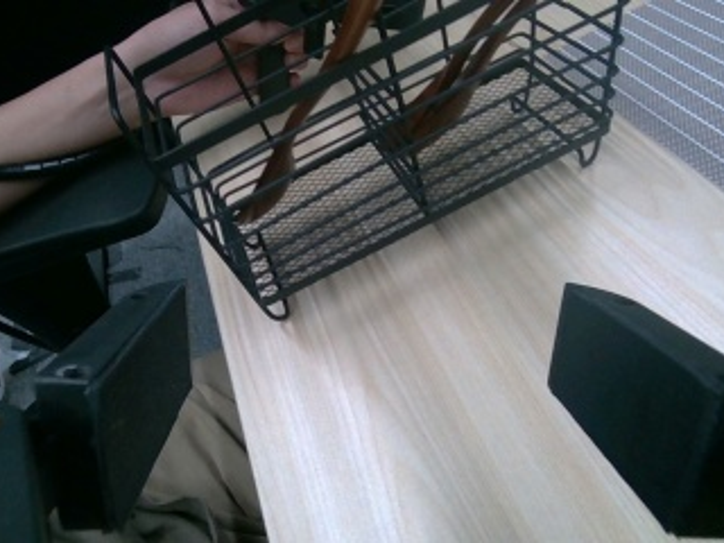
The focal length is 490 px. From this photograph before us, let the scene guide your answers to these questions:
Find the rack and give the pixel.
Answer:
(376, 136)

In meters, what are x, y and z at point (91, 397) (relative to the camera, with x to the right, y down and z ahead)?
(-0.035, 0.016, 0.061)

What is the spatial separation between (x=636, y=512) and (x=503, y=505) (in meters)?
0.05

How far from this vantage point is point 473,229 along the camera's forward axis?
11.12 inches

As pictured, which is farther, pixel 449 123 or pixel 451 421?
pixel 449 123

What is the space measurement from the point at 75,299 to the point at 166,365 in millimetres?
417

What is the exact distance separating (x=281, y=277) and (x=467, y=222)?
0.366ft

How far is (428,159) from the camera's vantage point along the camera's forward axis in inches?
12.60

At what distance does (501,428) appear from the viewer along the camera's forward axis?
0.22m

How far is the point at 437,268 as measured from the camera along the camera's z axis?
27.4 centimetres

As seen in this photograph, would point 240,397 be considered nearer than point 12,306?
Yes

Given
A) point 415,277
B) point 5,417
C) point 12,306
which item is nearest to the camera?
point 5,417

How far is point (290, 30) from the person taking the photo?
291 millimetres

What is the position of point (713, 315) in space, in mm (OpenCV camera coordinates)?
(152, 19, 224)

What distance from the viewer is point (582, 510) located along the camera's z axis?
0.647ft

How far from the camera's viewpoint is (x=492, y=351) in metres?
0.24

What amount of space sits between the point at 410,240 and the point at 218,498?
0.23 meters

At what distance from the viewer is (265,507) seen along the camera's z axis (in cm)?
22.7
